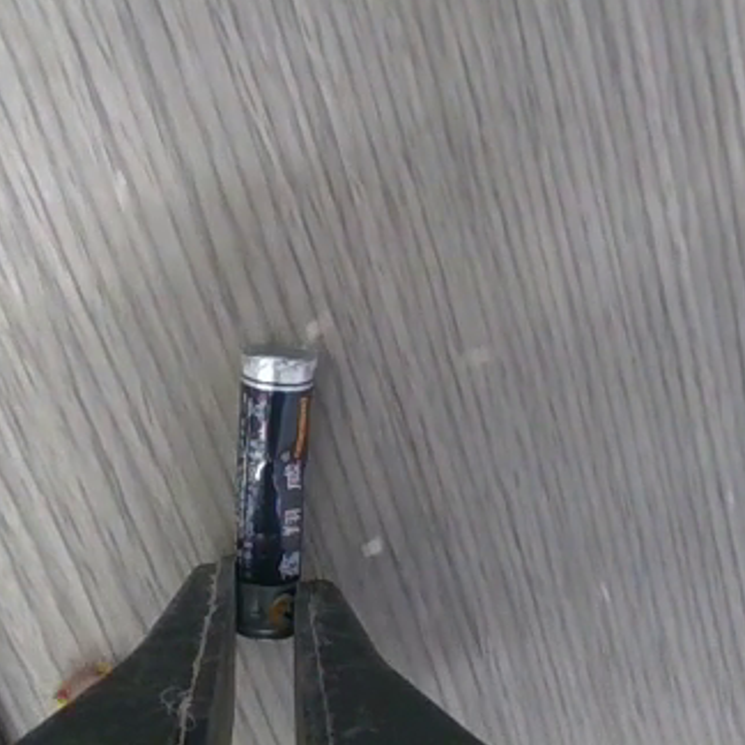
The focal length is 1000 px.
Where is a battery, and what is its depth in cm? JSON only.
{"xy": [274, 385], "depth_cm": 13.6}
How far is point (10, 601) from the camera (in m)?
0.153
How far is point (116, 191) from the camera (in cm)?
13.2
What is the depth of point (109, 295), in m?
0.137
